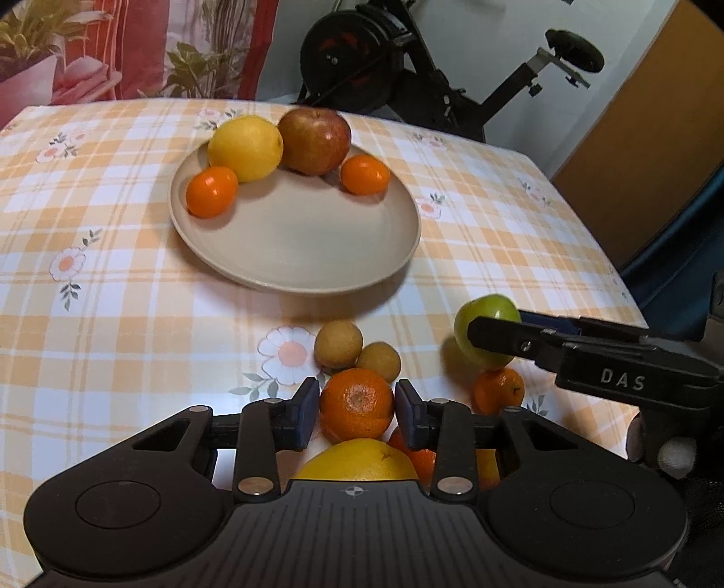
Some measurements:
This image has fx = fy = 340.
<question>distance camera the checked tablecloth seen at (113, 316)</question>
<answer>6.7 in</answer>
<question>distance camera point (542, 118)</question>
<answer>41.8 in</answer>
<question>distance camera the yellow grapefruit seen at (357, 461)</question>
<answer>5.1 in</answer>
